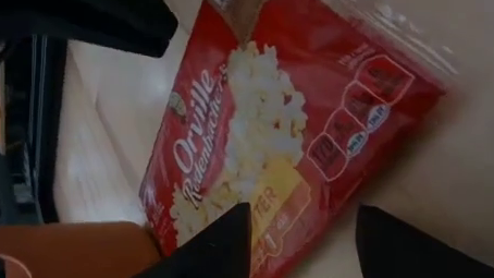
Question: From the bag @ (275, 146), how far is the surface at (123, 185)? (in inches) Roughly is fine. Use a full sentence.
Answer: Taking depth into account, the bag @ (275, 146) and the surface at (123, 185) are 8 inches apart.

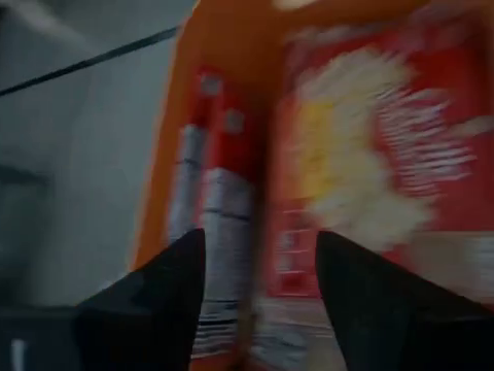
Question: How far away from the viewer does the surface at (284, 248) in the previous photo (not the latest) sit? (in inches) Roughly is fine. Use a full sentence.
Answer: Relative to the camera, the surface at (284, 248) in the previous photo (not the latest) sits at a depth of 5 inches.

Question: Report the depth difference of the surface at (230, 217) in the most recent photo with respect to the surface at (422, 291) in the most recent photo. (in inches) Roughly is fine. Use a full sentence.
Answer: The range offset of the surface at (230, 217) in the most recent photo beyond the surface at (422, 291) in the most recent photo is 5 inches.

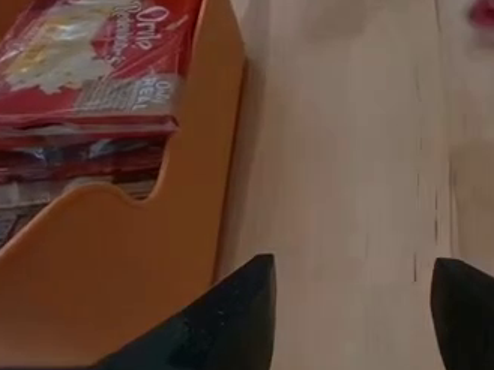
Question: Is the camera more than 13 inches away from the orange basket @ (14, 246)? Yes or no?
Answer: No.

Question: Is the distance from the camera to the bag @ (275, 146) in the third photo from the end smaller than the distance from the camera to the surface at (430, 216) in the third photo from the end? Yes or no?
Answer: No.

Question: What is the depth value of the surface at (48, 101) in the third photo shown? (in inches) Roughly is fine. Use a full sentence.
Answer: The distance from the camera to the surface at (48, 101) in the third photo shown is 8 inches.

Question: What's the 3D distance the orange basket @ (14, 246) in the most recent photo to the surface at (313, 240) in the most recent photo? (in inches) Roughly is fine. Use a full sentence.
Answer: Between the orange basket @ (14, 246) in the most recent photo and the surface at (313, 240) in the most recent photo, the distance is 5 inches.

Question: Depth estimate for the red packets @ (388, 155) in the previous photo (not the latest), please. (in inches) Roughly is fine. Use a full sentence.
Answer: The red packets @ (388, 155) in the previous photo (not the latest) is at a depth of 6 inches.

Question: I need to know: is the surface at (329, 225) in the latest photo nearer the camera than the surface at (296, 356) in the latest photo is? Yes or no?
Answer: No.

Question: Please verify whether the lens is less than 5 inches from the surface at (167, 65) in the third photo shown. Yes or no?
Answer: No.

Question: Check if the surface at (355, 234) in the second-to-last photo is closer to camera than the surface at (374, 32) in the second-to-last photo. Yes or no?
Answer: Yes.

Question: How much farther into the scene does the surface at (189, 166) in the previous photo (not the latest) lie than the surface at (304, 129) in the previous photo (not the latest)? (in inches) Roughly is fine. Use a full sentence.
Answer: Seen from the camera, the surface at (189, 166) in the previous photo (not the latest) lies further off than the surface at (304, 129) in the previous photo (not the latest) by about 1 inch.

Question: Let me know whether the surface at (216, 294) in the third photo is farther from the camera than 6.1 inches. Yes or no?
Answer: No.

